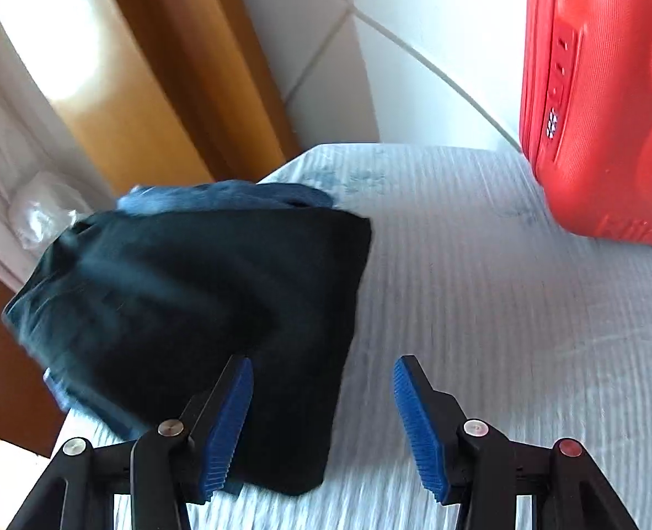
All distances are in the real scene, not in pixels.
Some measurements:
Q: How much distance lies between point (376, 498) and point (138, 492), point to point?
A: Approximately 5.9in
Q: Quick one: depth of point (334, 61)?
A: Approximately 17.5in
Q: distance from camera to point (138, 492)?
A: Approximately 2.0in
